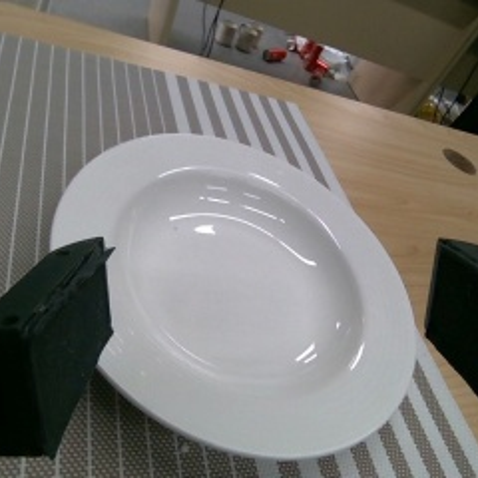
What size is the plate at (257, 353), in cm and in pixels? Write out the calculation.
Actual size ≈ 19.6 cm
Edges: (69, 189), (395, 406)
Size in the image = sqrt((395 - 69)^2 + (406 - 189)^2) = 392 px
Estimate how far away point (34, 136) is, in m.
0.290
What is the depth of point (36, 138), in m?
0.289
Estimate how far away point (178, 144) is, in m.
0.283
